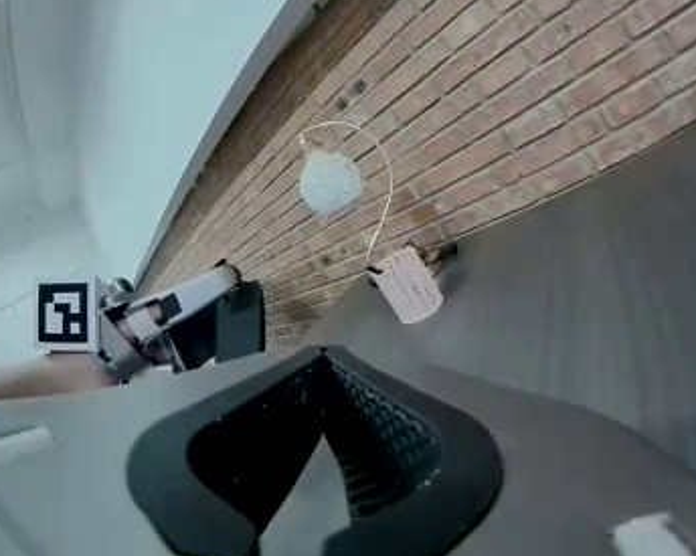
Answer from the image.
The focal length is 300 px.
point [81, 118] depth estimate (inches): 65.5
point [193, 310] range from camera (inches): 10.2
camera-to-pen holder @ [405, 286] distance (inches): 19.5
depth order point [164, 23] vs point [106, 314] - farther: point [164, 23]
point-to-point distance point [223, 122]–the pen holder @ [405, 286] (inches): 31.5
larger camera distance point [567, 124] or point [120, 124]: point [120, 124]
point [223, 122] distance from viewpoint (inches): 33.7
